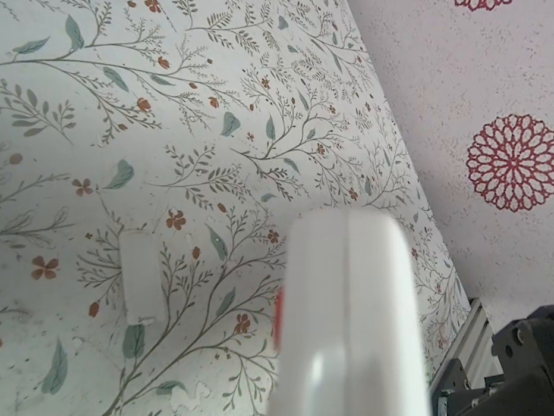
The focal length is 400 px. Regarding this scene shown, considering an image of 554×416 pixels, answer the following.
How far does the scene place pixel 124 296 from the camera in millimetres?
288

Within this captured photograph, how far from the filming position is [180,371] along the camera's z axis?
0.30 meters

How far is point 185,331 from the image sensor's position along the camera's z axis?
0.31 m

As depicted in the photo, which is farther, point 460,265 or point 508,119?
point 460,265

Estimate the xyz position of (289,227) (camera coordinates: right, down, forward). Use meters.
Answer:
(0.016, 0.018, 0.428)

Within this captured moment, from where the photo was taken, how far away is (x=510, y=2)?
637 mm

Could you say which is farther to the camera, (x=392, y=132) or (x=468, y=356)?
(x=392, y=132)

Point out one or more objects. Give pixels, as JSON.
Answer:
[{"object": "remote control", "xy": [347, 269]}]

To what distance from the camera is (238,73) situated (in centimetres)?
45.3

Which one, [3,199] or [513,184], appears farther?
[513,184]

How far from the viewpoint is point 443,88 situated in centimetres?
74.0

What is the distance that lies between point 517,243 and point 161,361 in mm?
668

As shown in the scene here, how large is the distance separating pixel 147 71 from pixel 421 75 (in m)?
0.59

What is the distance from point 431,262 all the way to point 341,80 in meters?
0.33

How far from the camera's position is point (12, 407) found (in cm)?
23.8

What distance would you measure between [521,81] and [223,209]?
0.60 m

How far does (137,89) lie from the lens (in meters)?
0.35

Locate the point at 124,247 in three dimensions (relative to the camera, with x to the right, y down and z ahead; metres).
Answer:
(-0.099, 0.023, 0.299)
